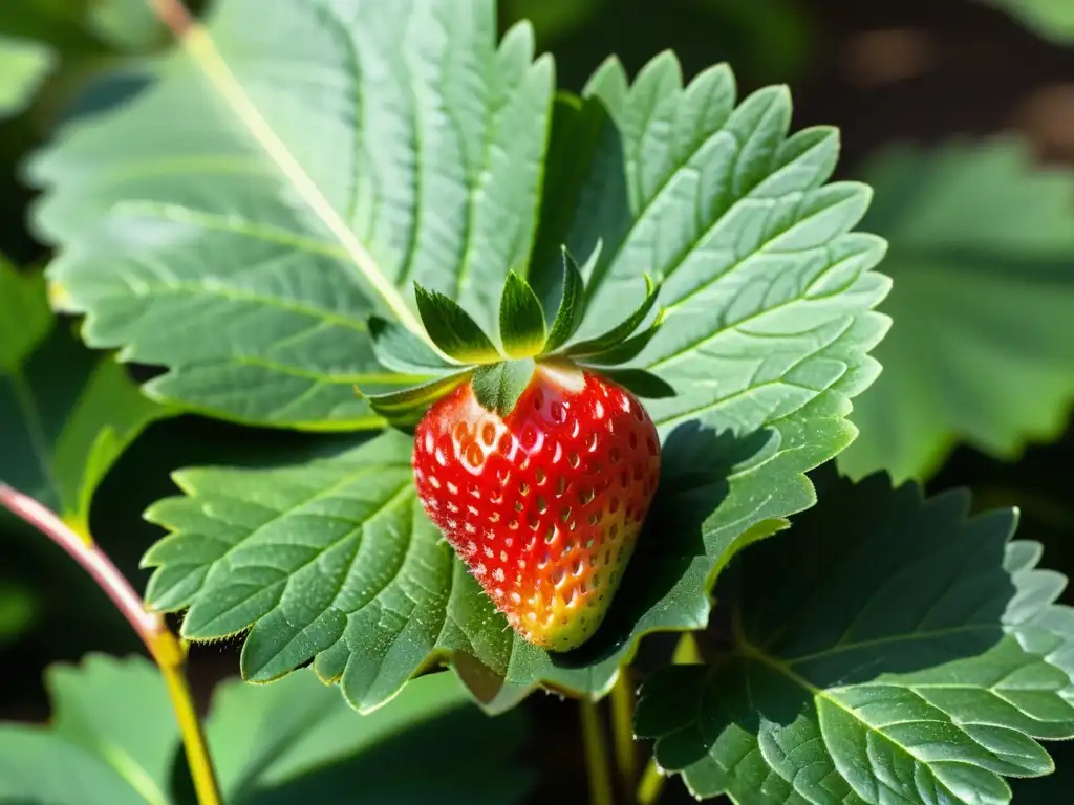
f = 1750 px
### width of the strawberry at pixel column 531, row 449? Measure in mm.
My estimate is 32 mm.

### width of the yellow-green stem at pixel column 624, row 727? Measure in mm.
My estimate is 3 mm.

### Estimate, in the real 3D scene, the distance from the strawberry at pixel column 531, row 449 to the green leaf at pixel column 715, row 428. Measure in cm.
Around 2.8 cm.

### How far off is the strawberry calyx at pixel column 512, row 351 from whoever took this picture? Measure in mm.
Close to 208 mm.

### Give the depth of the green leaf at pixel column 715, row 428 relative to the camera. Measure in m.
I'd say 0.219 m.

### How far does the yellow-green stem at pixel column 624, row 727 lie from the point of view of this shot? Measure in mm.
Its depth is about 250 mm.

